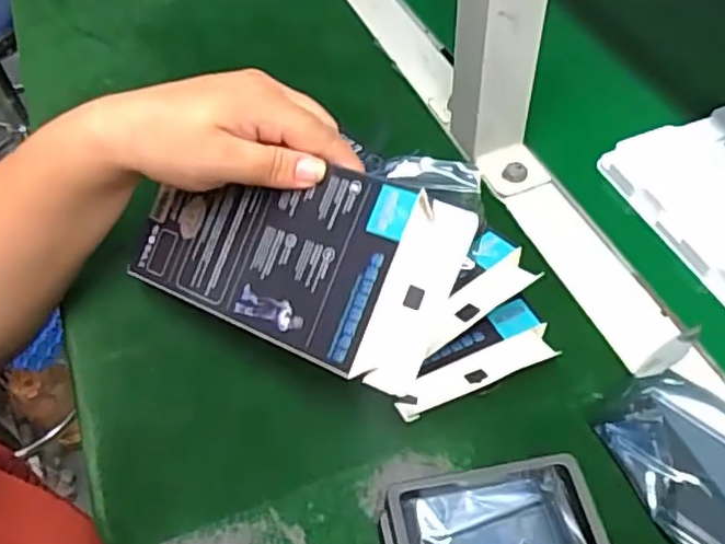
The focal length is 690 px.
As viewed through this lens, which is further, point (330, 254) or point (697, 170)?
point (697, 170)

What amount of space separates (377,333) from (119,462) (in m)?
0.162

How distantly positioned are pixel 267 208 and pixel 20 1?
47.8 cm

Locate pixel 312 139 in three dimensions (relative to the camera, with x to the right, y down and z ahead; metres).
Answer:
(-0.025, -0.066, 0.346)

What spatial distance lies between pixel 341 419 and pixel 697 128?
33.2 cm

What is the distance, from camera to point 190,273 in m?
0.380

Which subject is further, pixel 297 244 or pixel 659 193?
pixel 659 193

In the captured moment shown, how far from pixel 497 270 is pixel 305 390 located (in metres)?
0.128

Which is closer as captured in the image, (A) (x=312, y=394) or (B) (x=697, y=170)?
(A) (x=312, y=394)

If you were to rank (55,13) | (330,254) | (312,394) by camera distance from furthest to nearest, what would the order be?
(55,13), (312,394), (330,254)

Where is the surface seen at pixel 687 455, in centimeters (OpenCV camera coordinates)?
(16.5, 9.4, 35.1)

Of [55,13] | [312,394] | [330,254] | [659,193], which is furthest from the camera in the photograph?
[55,13]

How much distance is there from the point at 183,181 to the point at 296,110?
66 millimetres

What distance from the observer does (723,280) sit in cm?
41.6

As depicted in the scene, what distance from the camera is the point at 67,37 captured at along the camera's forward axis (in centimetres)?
63.0

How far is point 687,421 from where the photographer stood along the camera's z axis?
36.3 cm

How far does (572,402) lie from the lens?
373 millimetres

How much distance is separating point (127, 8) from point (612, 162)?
1.561 ft

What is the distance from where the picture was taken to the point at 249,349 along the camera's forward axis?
406mm

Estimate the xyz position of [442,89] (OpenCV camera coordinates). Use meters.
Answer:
(0.065, -0.149, 0.567)

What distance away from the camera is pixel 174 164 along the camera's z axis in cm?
32.8

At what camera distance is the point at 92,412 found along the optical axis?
15.11 inches

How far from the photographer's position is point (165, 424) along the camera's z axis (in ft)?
1.242
